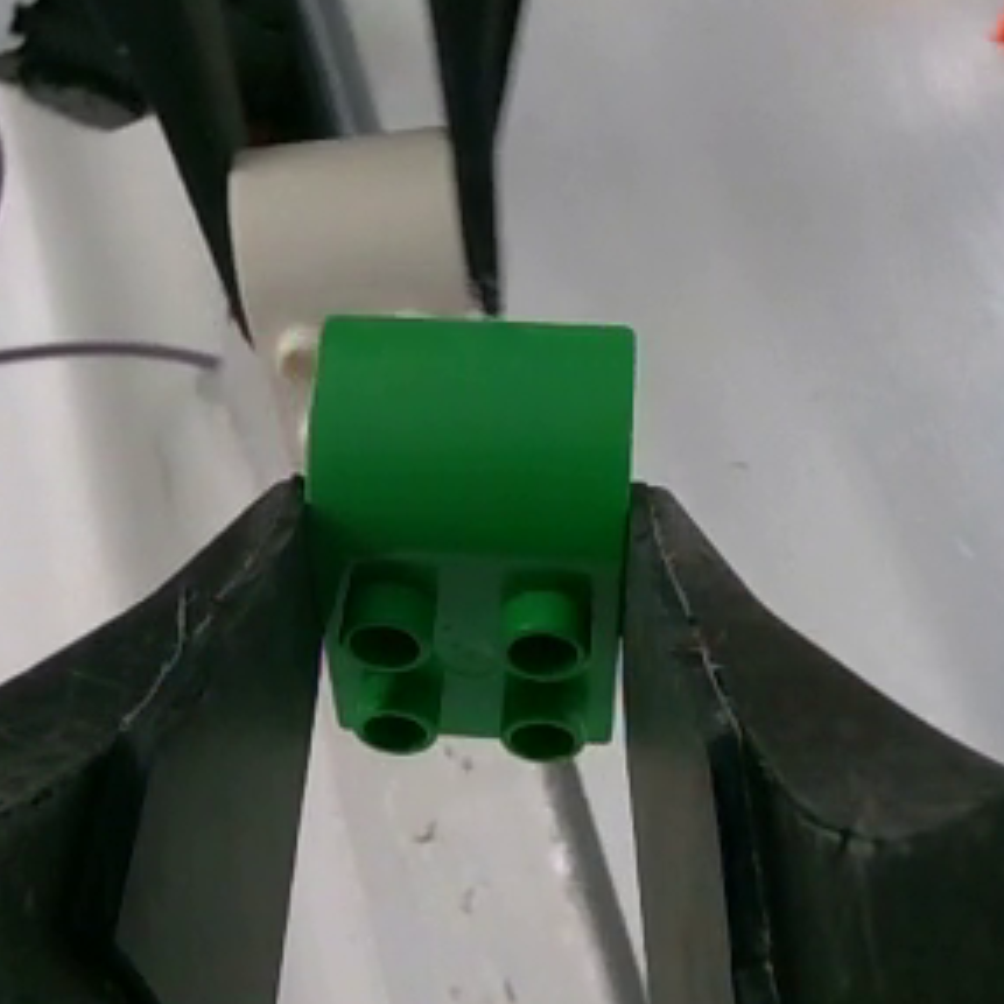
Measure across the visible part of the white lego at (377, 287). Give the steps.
Physical span ≈ 3.1 cm
Endpoints: (247, 307), (465, 274)
Span in the image = √((465 - 247)² + (307 - 274)²) = 220 px
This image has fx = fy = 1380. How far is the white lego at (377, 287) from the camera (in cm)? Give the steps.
Distance from the camera = focal length × physical span / span in the image = 1380 × 3.1 / 220 = 19.4 cm
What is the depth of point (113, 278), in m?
0.786
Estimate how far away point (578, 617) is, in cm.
13.7
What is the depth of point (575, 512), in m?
0.134
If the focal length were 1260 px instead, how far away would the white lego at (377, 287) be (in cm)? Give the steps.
Distance from the camera = focal length × physical span / span in the image = 1260 × 3.1 / 220 = 17.8 cm
